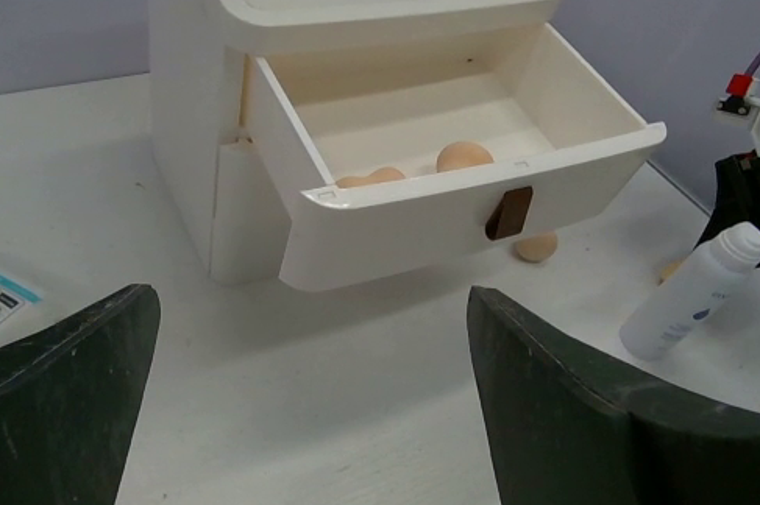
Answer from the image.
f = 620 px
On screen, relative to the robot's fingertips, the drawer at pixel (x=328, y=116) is higher.
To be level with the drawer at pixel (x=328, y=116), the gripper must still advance 265 millimeters.
